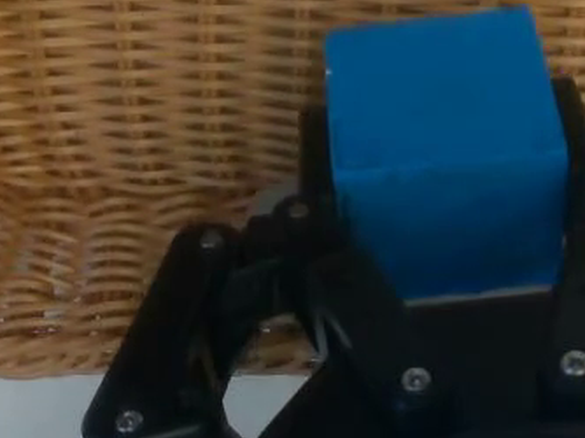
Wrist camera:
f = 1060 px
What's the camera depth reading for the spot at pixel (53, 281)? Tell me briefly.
The spot at pixel (53, 281) sits about 31.1cm away.

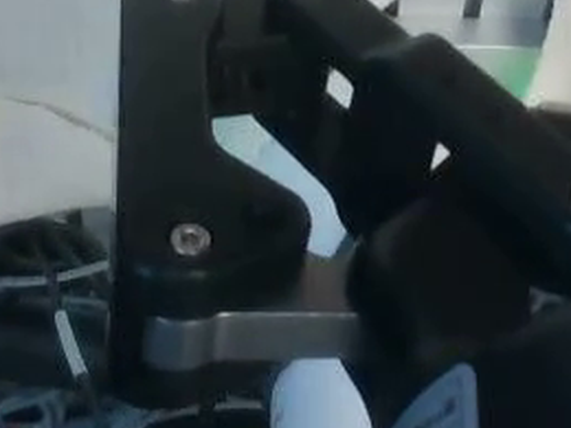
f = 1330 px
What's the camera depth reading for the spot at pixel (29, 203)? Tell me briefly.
The spot at pixel (29, 203) sits about 71.2cm away.

